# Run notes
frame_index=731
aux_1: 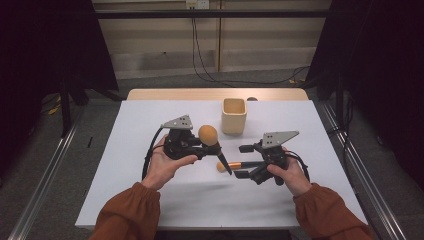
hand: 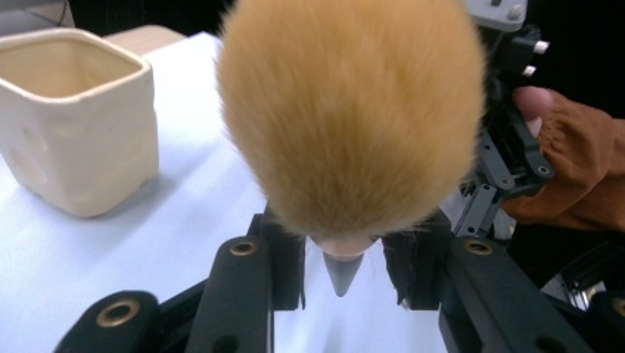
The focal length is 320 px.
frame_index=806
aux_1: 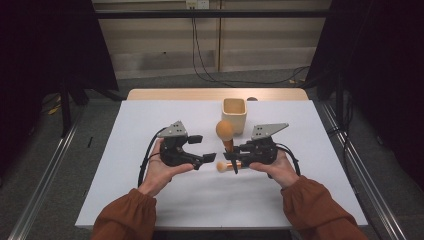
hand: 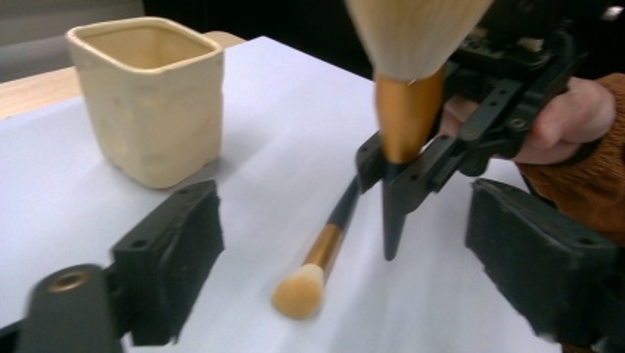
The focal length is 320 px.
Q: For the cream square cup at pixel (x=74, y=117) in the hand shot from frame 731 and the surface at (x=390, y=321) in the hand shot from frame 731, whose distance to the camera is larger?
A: The surface at (x=390, y=321) in the hand shot from frame 731
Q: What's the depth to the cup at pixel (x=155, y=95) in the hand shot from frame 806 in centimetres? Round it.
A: About 21 centimeters
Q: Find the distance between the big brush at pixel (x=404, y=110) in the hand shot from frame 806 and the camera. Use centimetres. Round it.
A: About 13 centimeters
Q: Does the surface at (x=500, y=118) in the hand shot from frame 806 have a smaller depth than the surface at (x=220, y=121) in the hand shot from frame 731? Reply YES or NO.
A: YES
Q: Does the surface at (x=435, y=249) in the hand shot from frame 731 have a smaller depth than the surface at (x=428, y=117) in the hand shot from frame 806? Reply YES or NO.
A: YES
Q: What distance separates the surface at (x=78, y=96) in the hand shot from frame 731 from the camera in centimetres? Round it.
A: About 18 centimeters
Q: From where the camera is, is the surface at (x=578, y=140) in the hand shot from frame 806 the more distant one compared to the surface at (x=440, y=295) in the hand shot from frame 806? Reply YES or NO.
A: NO
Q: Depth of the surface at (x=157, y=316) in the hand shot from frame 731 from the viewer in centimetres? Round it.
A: About 6 centimeters
